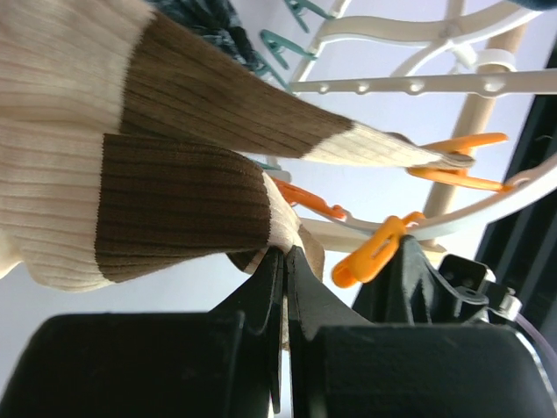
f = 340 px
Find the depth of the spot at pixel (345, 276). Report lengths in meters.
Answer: It's about 0.161 meters away.
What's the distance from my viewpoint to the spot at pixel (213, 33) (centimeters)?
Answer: Its depth is about 31.5 centimeters.
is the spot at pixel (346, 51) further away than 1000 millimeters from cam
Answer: No.
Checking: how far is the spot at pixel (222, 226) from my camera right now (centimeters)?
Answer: 14.1 centimeters, roughly.
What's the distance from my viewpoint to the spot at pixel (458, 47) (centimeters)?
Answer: I'd say 31.4 centimeters.
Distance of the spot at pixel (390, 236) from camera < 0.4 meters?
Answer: Yes.
